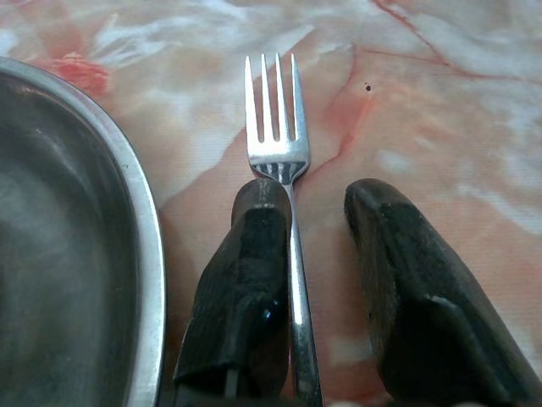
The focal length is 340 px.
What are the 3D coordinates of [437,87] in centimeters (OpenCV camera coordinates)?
(7.1, -4.7, 14.6)

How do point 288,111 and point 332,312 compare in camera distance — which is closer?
point 332,312

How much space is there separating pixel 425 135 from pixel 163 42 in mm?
124

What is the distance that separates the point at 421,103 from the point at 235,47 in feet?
0.28

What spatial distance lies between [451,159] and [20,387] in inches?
5.94

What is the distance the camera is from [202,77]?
147 mm

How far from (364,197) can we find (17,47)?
173 millimetres

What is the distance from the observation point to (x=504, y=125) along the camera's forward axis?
0.14m

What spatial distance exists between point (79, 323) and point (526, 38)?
0.706 ft

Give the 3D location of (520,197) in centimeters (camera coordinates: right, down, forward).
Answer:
(8.6, 0.0, 11.8)

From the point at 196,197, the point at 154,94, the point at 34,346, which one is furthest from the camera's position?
the point at 154,94

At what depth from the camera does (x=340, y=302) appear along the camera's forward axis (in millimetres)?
97

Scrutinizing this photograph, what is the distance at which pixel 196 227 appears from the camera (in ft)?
0.35

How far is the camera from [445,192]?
0.390 ft

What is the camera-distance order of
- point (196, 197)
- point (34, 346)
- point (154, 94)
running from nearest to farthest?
point (34, 346) < point (196, 197) < point (154, 94)

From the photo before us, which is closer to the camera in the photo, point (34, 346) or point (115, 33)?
point (34, 346)

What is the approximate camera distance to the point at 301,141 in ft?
0.41

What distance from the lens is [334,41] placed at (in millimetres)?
159

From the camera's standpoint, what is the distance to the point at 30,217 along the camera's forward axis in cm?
11.2

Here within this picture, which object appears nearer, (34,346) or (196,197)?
(34,346)

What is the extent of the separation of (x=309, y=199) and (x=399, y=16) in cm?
11.4

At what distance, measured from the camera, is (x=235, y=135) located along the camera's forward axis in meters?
0.13

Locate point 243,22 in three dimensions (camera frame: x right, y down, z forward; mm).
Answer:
(-14, -85, 164)
